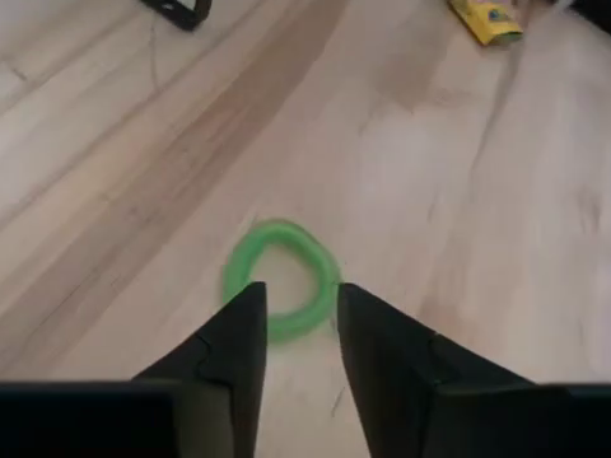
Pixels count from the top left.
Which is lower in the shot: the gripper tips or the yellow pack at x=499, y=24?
The gripper tips.
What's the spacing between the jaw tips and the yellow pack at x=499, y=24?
12.1 inches.
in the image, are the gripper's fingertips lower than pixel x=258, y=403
No.
